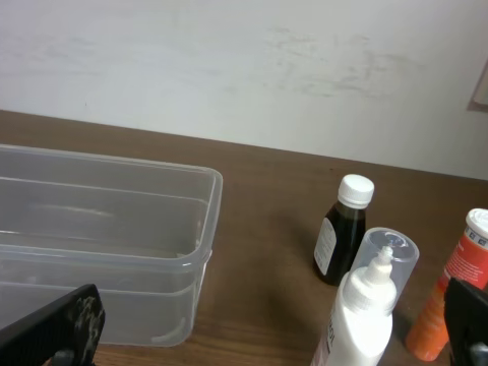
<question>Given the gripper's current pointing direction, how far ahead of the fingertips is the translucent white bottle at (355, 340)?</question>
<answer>5.2 centimeters</answer>
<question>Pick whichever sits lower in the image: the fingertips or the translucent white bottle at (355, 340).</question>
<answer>the translucent white bottle at (355, 340)</answer>
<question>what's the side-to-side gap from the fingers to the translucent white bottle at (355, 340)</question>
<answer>5.0 centimeters to the right</answer>
